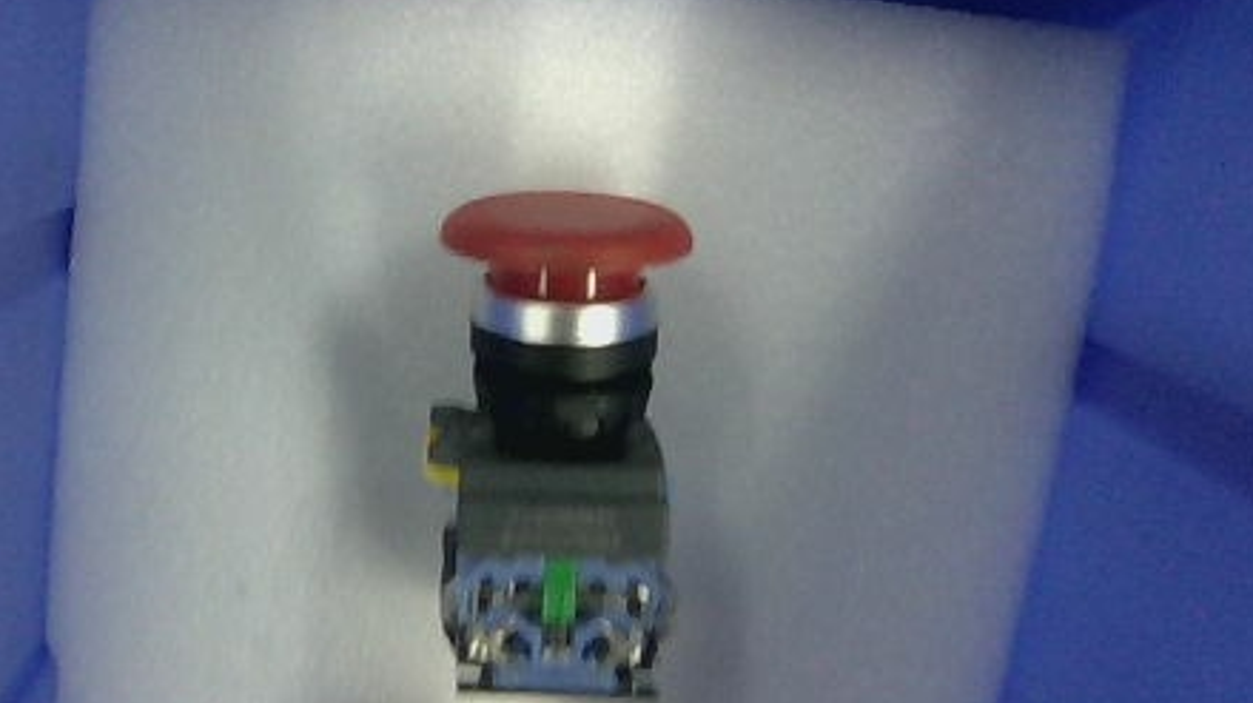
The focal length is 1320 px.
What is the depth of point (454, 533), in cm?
20.9
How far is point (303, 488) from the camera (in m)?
0.236
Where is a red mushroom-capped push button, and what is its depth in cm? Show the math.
Pixel: (553, 246)
Edge pixels: (448, 246), (690, 246)
Span in pixels = 690 − 448 = 242 px
Real span ≈ 3.8 cm
Distance from the camera = focal length × real span ÷ span in pixels = 1320 × 3.8 ÷ 242 = 20.7 cm
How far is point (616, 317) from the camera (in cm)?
20.0
